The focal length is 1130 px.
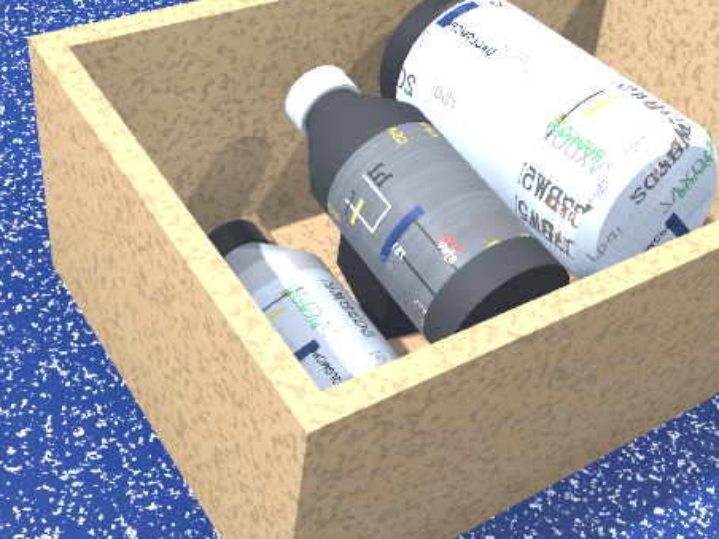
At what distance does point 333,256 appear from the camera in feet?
1.742

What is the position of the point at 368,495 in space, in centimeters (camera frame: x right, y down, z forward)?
(0.3, 7.3, 36.7)

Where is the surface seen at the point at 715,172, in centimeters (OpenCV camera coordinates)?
(13.8, -3.8, 43.0)

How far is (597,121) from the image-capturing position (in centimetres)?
41.4

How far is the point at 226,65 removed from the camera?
0.472 m

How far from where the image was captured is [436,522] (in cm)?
41.6

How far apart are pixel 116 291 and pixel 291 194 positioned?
135mm

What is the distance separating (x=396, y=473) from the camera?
368mm

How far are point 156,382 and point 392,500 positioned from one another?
10.6 centimetres

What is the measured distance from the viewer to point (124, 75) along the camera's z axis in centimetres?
44.8

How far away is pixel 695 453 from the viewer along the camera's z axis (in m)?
0.477

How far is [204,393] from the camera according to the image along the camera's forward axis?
1.267 ft
